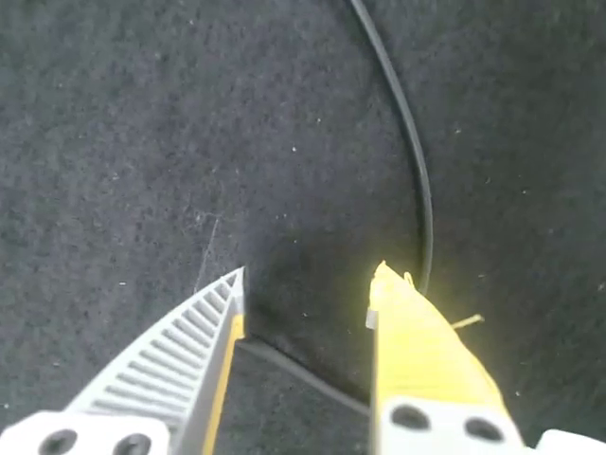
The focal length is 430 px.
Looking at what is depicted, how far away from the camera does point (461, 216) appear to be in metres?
0.138

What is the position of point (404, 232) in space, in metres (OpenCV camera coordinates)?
(0.036, 0.004, 0.138)

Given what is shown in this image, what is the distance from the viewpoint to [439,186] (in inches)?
5.37

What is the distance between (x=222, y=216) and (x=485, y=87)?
0.295 ft

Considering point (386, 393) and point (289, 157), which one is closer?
point (386, 393)

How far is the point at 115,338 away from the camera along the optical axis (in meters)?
0.139

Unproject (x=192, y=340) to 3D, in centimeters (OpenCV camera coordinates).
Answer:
(-2.2, 2.7, 9.7)

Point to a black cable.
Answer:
(422, 181)

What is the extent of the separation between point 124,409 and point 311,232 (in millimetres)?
75

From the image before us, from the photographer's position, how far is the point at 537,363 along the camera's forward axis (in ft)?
0.487

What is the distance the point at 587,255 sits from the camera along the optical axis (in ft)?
0.467

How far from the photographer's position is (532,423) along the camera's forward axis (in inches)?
5.99

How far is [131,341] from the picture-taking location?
139 mm

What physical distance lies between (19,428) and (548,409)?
0.528 ft

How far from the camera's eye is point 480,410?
2.88 inches

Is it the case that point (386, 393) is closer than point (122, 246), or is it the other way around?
point (386, 393)

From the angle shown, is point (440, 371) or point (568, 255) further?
point (568, 255)

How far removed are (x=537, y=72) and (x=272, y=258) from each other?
0.100m
